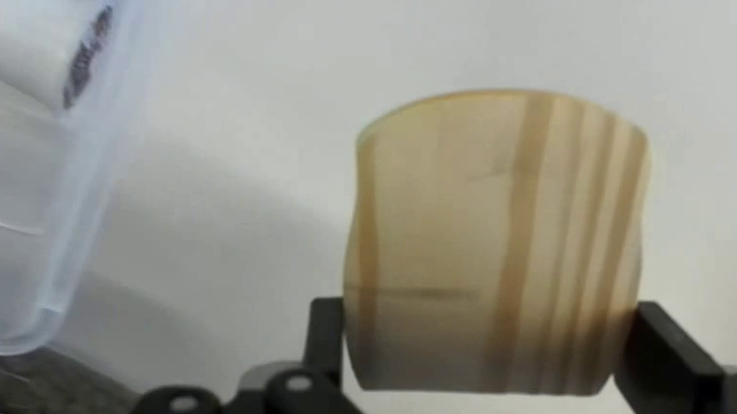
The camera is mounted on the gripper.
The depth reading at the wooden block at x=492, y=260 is 14.4 cm.
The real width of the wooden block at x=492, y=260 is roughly 6.0 cm.
